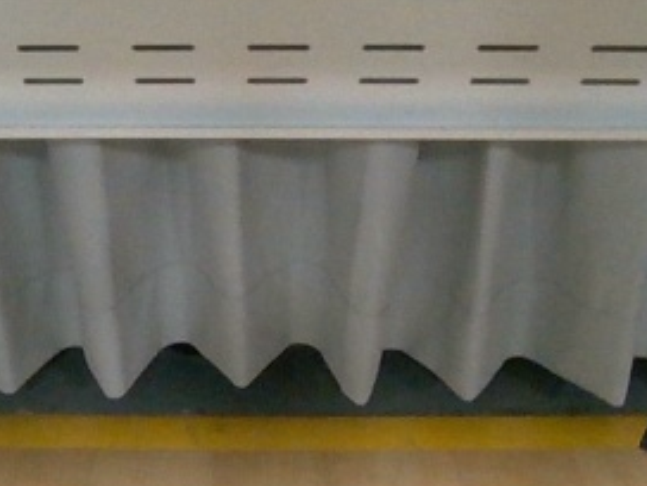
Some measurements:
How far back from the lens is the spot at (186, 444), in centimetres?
89.4 cm
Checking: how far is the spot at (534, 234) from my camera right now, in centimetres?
92.9 cm
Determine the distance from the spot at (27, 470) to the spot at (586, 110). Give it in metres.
0.584 m
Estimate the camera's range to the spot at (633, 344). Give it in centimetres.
94.0 cm
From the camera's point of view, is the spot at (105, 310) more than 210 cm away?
No
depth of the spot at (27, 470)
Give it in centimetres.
84.6 cm
